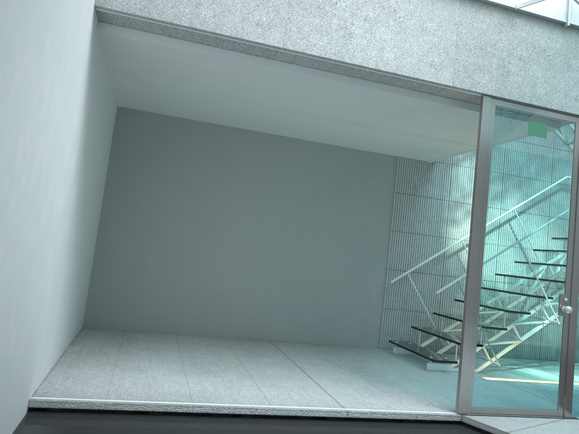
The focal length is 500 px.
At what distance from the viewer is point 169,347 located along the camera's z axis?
3993 millimetres

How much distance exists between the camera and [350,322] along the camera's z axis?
5.06 meters

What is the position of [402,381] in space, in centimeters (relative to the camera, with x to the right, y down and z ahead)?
(86, 138, 379)

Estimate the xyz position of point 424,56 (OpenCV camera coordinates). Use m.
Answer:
(0.86, -0.91, 3.18)

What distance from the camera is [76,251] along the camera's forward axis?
3.36 metres

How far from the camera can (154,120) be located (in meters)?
4.67

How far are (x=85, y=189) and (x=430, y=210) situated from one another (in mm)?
3513

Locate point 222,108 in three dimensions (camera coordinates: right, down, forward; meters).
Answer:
(-0.57, -0.77, 4.25)

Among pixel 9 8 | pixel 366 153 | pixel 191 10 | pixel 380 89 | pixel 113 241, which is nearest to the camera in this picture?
pixel 9 8

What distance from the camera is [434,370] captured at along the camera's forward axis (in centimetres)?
432

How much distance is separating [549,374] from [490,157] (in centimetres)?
148

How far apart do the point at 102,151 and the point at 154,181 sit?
732 mm

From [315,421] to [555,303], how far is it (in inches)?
71.1

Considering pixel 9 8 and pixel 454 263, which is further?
pixel 454 263

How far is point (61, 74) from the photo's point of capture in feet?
7.00

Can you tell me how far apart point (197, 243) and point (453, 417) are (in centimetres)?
265

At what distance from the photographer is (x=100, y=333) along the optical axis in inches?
167

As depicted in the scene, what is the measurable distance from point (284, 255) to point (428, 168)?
1.85m

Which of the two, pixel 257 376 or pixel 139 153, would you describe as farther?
pixel 139 153

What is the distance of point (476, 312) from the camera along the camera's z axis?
3189 mm

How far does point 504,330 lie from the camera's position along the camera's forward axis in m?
3.24

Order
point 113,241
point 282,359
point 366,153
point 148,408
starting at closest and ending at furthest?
point 148,408
point 282,359
point 113,241
point 366,153

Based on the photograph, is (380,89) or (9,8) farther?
(380,89)
